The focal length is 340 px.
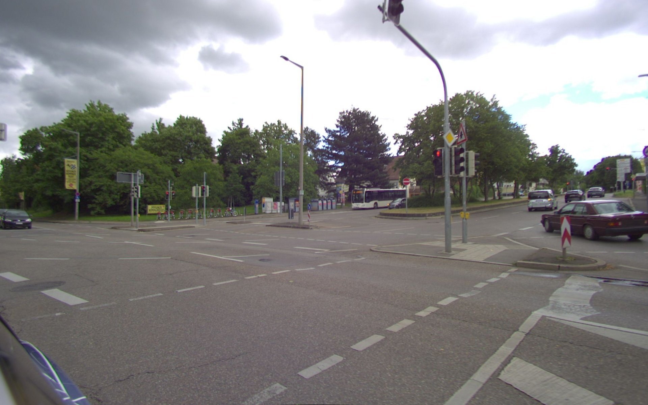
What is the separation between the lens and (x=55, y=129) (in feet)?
144

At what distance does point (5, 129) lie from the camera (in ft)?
65.6

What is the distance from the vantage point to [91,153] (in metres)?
50.5

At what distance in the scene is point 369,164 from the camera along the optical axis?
6085 cm

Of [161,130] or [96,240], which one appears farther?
[161,130]

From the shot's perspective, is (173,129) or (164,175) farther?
(173,129)

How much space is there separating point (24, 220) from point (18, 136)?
3396cm

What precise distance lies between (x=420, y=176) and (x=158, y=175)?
34739 mm

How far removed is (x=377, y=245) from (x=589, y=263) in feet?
17.8

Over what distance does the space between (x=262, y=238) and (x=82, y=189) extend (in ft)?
140

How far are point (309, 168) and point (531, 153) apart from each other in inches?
1282

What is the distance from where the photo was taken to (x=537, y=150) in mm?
50418

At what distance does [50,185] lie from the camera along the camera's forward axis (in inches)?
1709

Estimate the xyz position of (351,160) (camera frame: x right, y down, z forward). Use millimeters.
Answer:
(6314, -7827, 66042)

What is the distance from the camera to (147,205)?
41.8 m

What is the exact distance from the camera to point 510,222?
18233mm

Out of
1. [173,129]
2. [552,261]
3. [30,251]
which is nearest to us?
[552,261]

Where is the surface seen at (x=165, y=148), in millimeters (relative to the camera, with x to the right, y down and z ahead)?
(-24401, -8202, 53591)

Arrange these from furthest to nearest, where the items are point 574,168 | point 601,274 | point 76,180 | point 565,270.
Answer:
point 574,168
point 76,180
point 565,270
point 601,274

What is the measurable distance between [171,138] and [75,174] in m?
17.8

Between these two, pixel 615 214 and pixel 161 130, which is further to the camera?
pixel 161 130

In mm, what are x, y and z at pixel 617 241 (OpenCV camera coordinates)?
(9404, 1217, 10602)

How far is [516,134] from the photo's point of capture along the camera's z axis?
3282 centimetres
